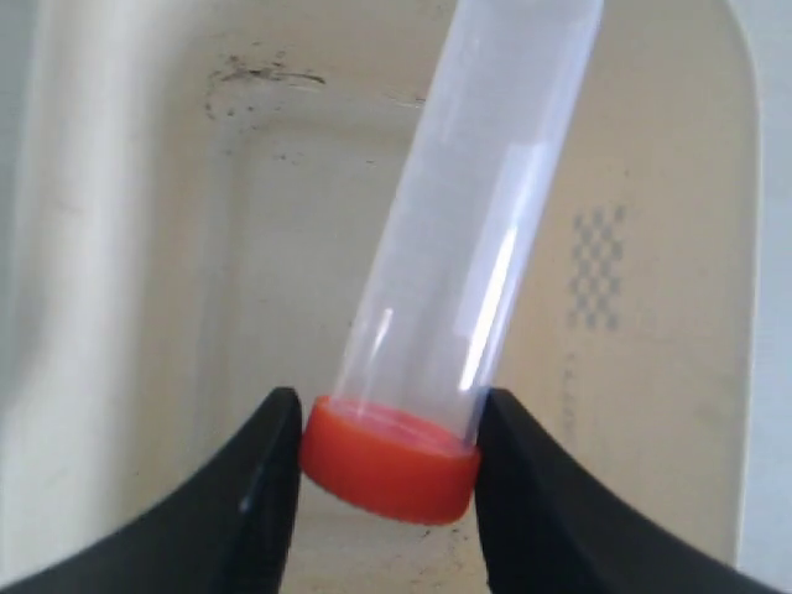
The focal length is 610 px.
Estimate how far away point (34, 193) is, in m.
0.14
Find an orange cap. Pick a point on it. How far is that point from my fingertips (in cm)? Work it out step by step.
Where the fingertips would meet: at (390, 433), depth ≈ 12.0 cm
Orange cap: at (390, 462), depth ≈ 9.5 cm
Ahead = object depth - fingertip depth = 9.5 - 12.0 = -2.5 cm
Right of the fingertips ≈ 0.0 cm
Down from the fingertips ≈ -0.2 cm
Straight-line distance = sqrt(ahead^2 + right^2 + down^2) = sqrt((-2.5)^2 + 0.0^2 + (-0.2)^2) = 2.5 cm
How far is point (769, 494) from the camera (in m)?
0.32
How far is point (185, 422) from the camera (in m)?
0.27
